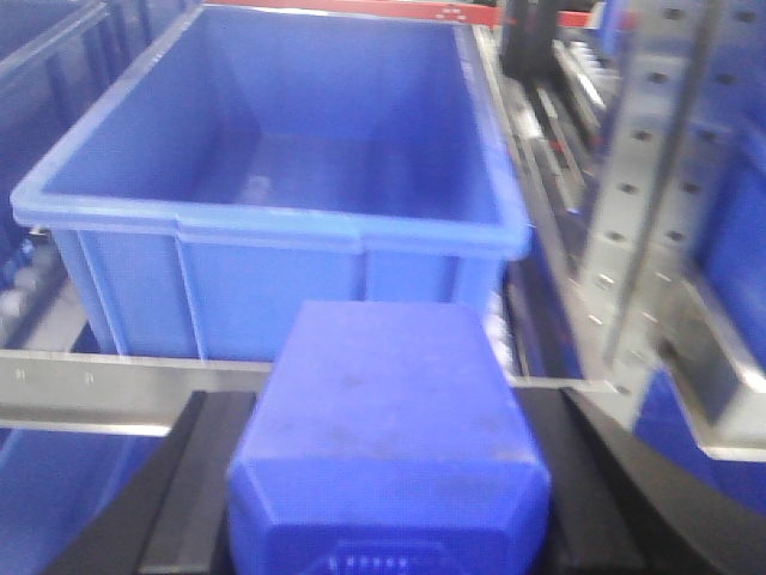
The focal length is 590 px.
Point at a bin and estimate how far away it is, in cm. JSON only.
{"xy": [278, 161], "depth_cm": 81.4}
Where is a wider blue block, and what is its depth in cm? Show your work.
Location: (387, 458)
Endpoints: (242, 439), (532, 439)
Size in pixels = 532 - 242 = 290 px
Real size ≈ 3.7 cm
Depth = focal length × real size / size in pixels = 590 × 3.7 / 290 = 7.5 cm
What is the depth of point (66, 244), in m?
0.432
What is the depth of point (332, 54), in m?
0.805
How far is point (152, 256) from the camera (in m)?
0.433
